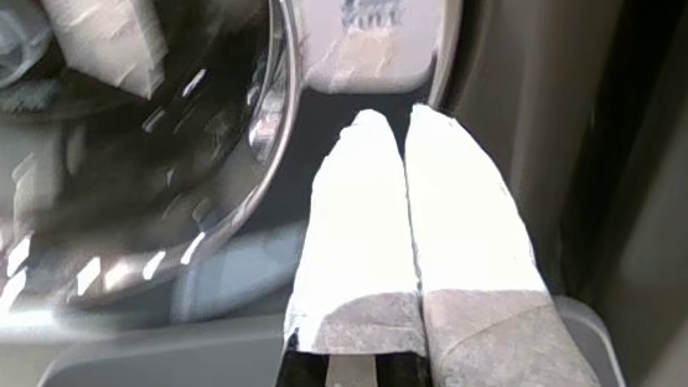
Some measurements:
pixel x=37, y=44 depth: 13.2 inches
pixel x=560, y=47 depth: 13.3 inches
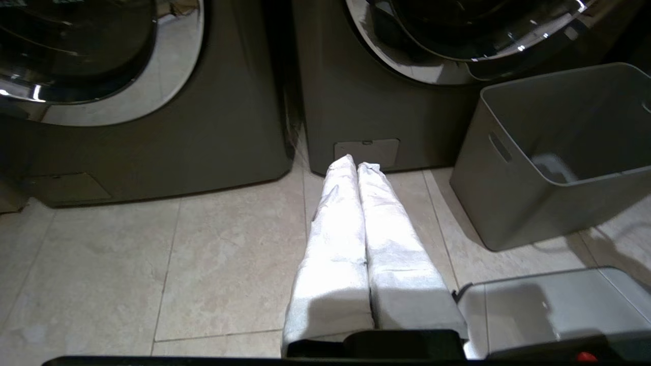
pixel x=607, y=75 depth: 29.0 inches
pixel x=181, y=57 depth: 22.2 inches
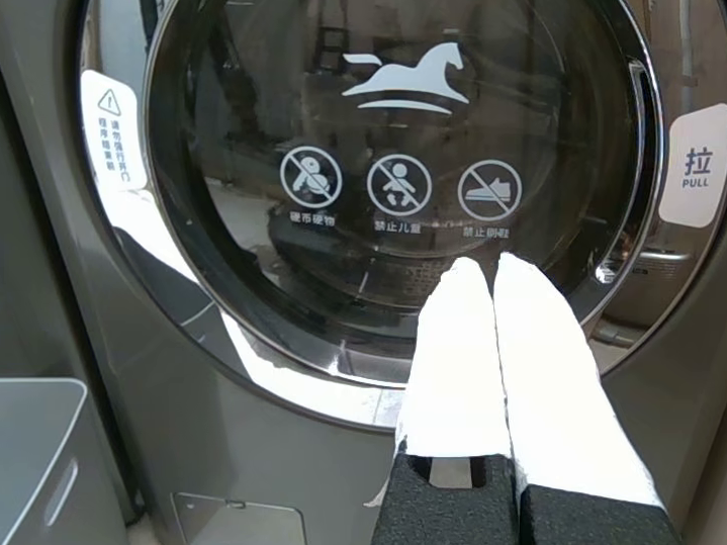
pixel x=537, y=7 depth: 18.8 inches
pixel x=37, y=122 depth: 23.3 inches
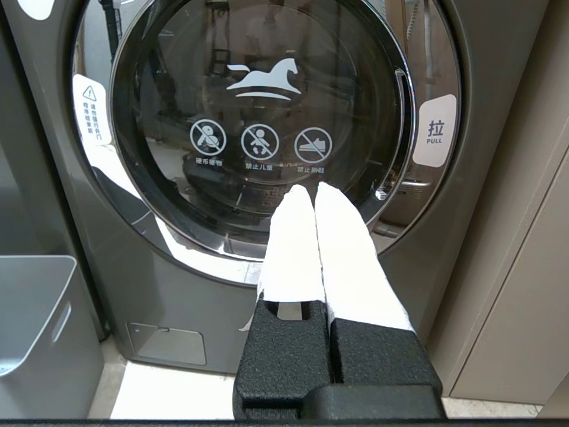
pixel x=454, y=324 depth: 29.1 inches
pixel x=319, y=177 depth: 22.5 inches
